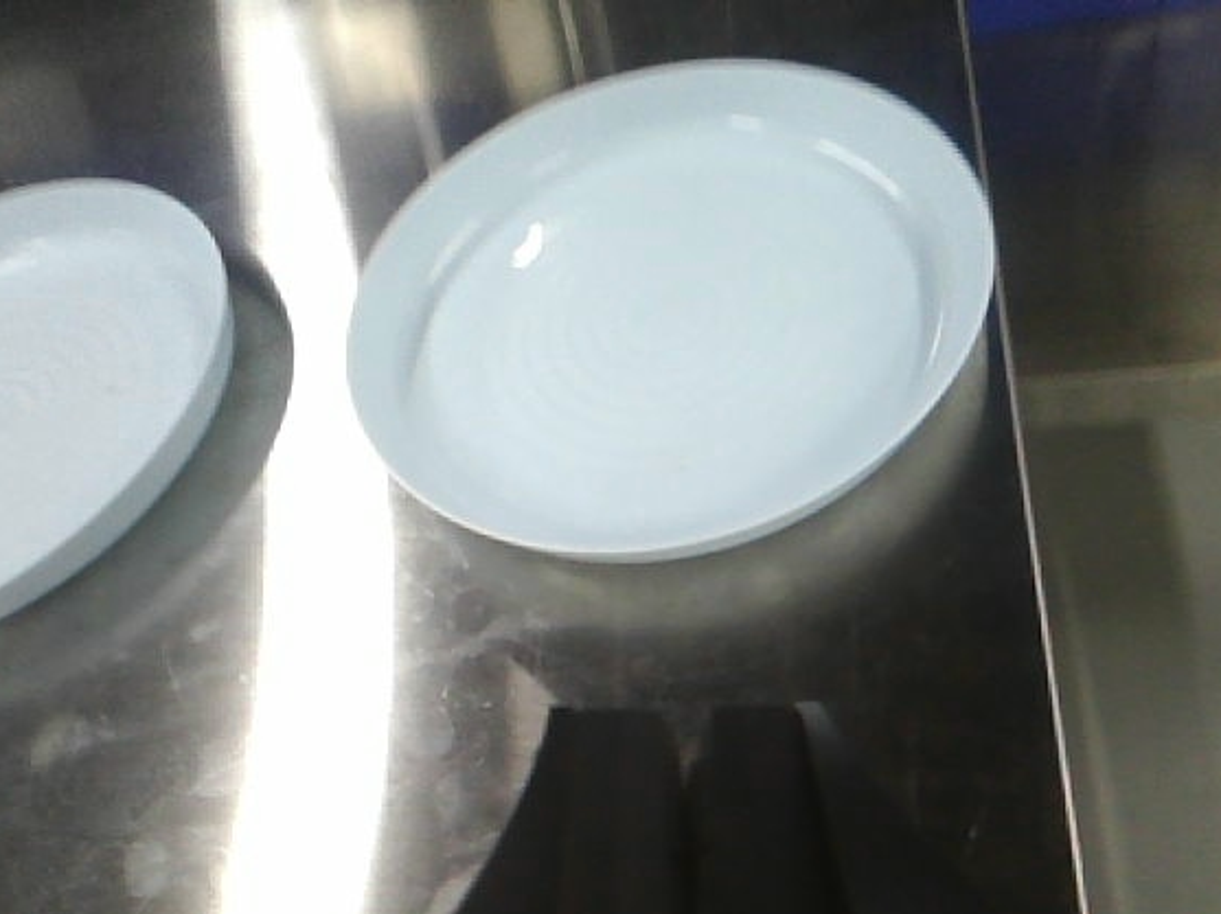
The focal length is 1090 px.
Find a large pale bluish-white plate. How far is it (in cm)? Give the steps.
Pixel: (671, 307)
Edges: (354, 391), (990, 232)
Size in pixels = sqrt((990 - 354)**2 + (391 - 232)**2) = 656 px
True size ~ 17.9 cm
Depth = focal length * true size / size in pixels = 1090 * 17.9 / 656 = 29.7 cm
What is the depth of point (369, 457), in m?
0.313
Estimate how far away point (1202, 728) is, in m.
0.976
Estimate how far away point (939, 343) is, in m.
0.285
